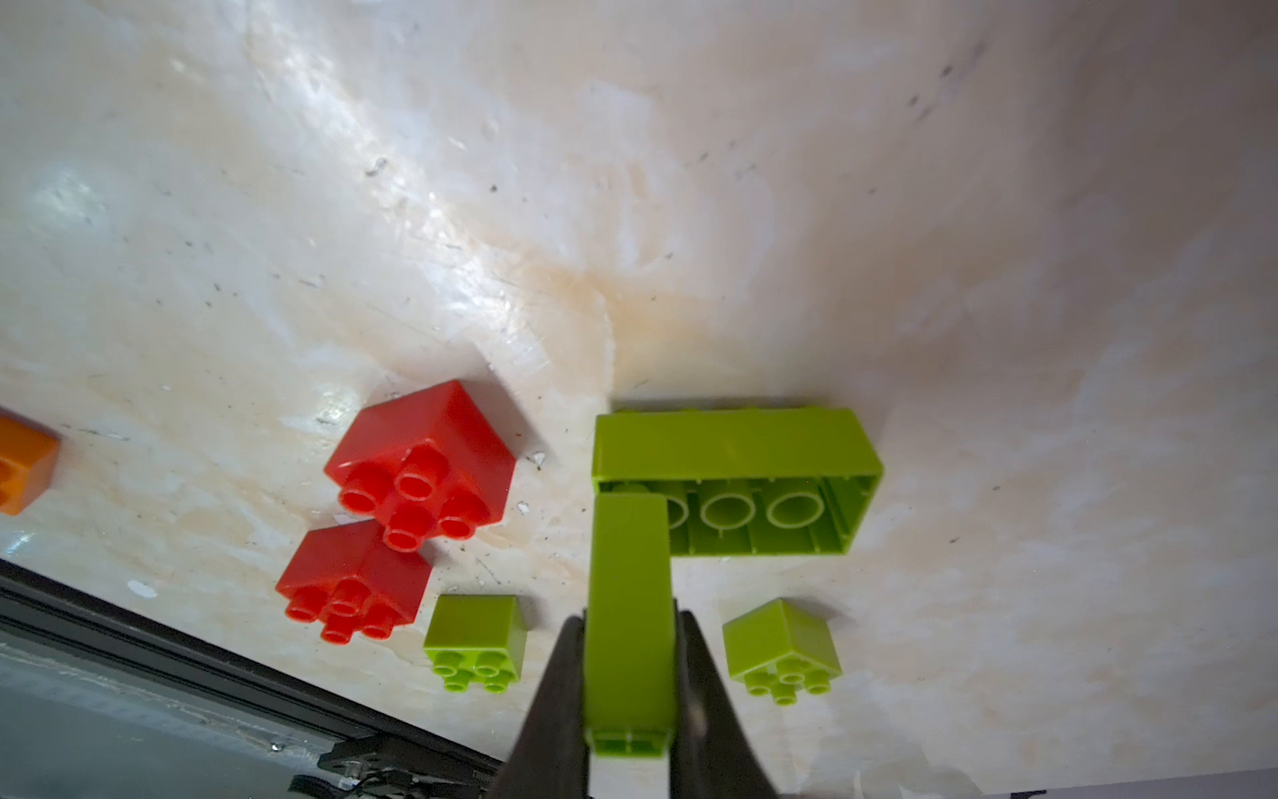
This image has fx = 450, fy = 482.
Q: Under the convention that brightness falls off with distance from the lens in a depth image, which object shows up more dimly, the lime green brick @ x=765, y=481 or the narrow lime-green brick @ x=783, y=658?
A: the narrow lime-green brick
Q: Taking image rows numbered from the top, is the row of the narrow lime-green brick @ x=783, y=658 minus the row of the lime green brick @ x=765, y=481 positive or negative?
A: positive
